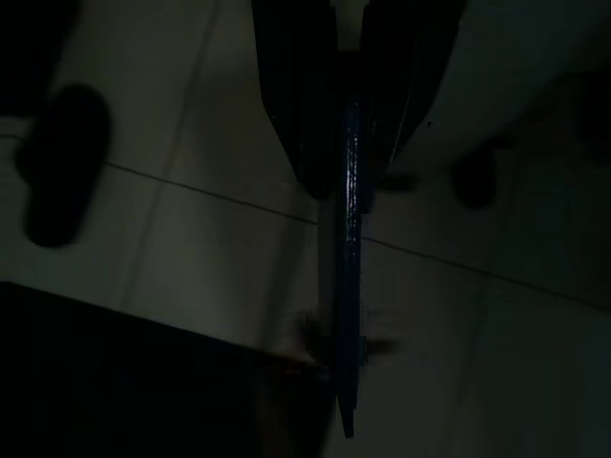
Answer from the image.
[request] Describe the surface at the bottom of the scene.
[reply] A pale tiled floor, dimly lit
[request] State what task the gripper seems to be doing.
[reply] It seems to be holding a long, thin, dark blue object above the floor.
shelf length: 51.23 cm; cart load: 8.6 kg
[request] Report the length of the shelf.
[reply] 51.23 cm
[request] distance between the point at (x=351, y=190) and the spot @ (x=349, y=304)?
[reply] 25 mm.
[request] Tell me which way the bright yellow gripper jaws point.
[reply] The jaws are black, not yellow; they point down the image.
